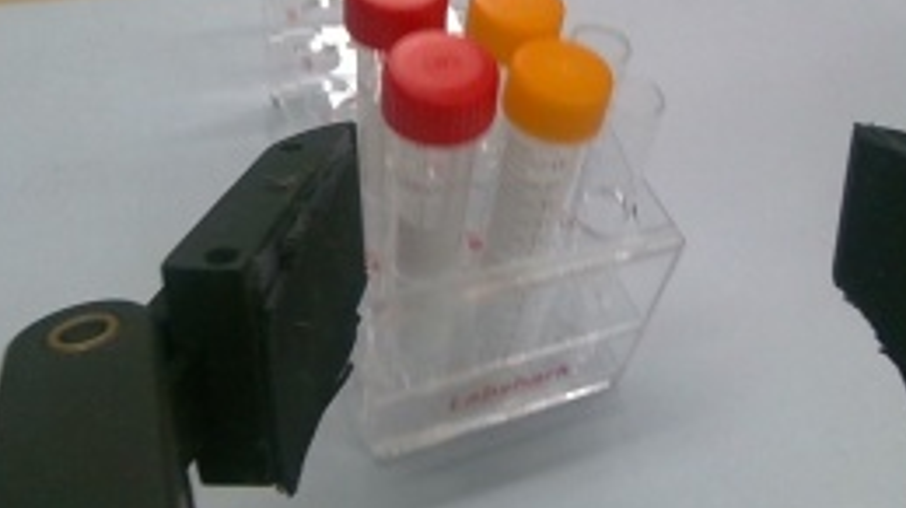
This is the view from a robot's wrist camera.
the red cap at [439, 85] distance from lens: 5 in
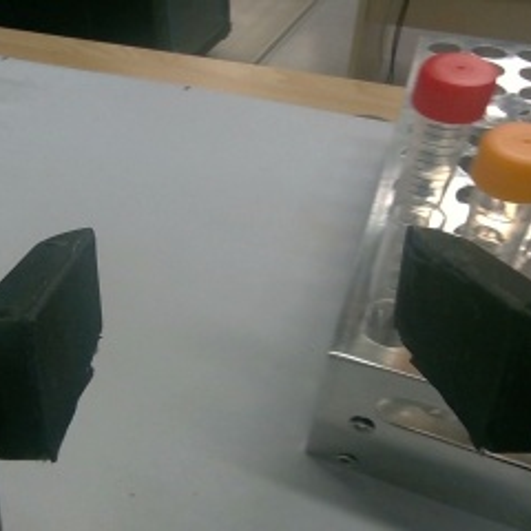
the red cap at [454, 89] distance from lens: 5 in
